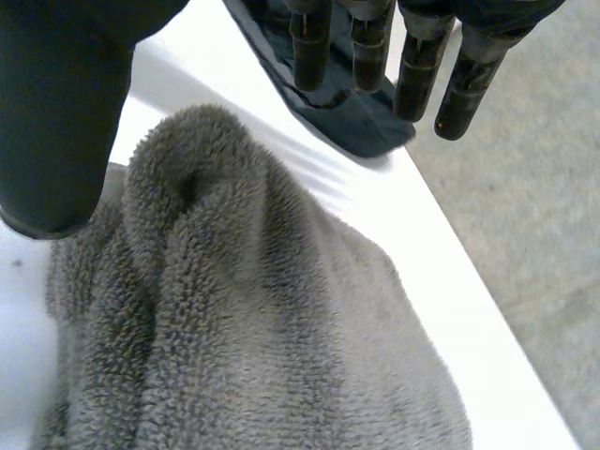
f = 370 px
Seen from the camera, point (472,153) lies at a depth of 29 in.
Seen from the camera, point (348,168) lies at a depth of 19 in.
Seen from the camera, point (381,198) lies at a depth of 20 in.
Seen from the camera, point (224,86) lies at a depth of 14 in.
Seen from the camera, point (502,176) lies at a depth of 27 in.
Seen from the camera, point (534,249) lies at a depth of 24 in.
